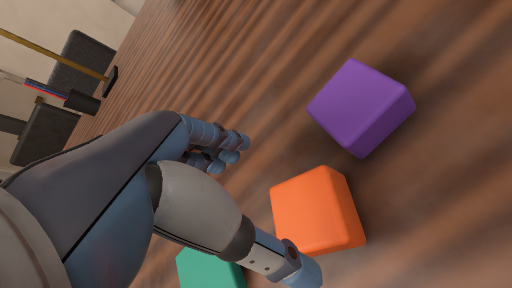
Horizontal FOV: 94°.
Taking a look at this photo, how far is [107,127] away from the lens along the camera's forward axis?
0.735 m

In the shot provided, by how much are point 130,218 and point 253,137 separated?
0.664ft

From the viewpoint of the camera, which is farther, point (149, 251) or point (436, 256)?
point (149, 251)

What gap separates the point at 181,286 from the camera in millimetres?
240

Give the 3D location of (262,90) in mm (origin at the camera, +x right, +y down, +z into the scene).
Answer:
(7, -62, 276)

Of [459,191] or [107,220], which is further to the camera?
[459,191]

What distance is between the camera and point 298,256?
0.360 feet

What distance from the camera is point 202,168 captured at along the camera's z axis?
18.0cm

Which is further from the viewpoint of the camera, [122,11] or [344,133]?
[122,11]

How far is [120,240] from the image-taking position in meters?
0.059

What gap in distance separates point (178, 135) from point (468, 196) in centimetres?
15.1

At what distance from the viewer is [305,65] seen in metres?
0.242

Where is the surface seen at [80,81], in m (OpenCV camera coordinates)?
(-1.243, -0.443, 1.700)

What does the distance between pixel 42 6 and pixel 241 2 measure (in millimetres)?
3369

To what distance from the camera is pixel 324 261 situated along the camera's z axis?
16.7 cm

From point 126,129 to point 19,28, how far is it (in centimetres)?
375.9

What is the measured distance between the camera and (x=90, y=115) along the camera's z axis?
1013 millimetres

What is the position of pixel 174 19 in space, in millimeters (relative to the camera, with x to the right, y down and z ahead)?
(-210, -320, 617)

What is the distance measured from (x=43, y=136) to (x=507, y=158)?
2.429 m

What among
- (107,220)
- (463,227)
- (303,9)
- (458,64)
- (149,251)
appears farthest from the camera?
(149,251)

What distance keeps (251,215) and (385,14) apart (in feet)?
0.684

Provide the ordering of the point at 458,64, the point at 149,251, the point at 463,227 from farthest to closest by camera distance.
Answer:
the point at 149,251 → the point at 458,64 → the point at 463,227

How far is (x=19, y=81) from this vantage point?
282.9 centimetres
